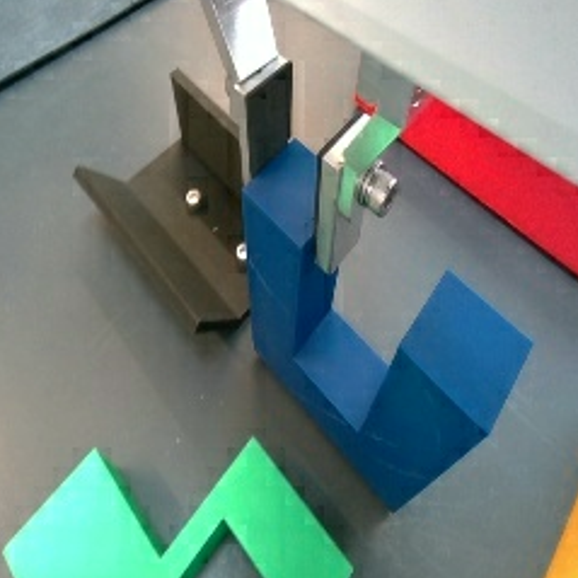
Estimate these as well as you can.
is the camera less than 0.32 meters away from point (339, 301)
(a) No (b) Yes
(b) Yes
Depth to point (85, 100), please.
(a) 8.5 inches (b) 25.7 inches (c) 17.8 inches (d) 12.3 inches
(d) 12.3 inches
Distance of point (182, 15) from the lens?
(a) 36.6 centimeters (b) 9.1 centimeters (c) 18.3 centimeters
(a) 36.6 centimeters
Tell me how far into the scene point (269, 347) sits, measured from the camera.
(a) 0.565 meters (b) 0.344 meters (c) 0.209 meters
(c) 0.209 meters
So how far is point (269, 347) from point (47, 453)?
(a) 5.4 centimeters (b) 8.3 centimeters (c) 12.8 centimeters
(c) 12.8 centimeters
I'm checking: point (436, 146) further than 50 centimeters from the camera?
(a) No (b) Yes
(a) No
